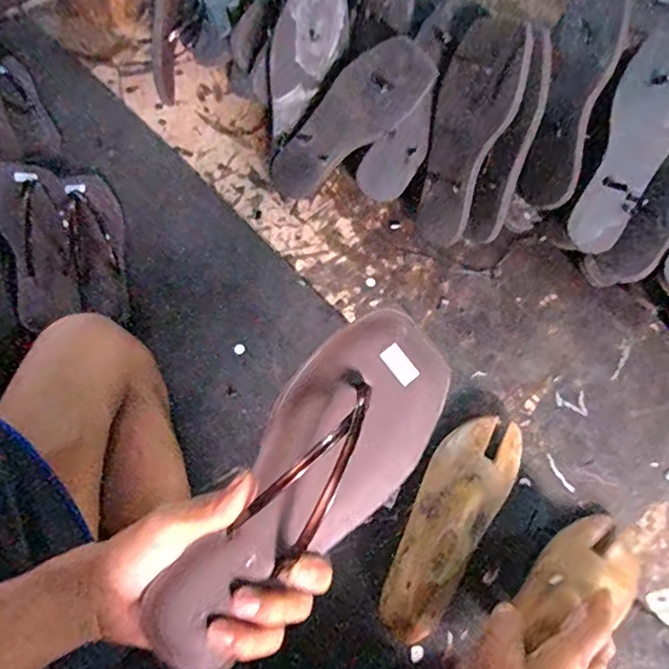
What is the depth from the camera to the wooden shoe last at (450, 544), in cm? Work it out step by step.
Opposite edges: (499, 416), (391, 635)
Real size across the view ≈ 23.1 cm
Size in pixels = √((499 − 391)² + (635 − 416)²) = 244 px
Focal length ≈ 550 px
Depth = focal length × real size / size in pixels = 550 × 23.1 / 244 = 52.1 cm
